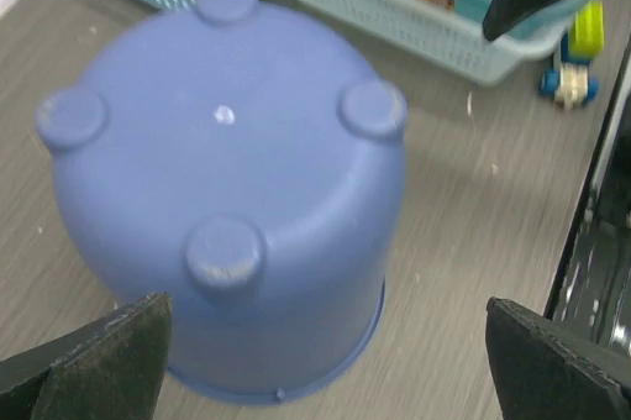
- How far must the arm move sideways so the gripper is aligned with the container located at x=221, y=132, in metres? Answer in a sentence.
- I'd say 0.056 meters left.
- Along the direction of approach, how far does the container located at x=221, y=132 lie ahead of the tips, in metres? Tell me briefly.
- 0.138 meters forward.
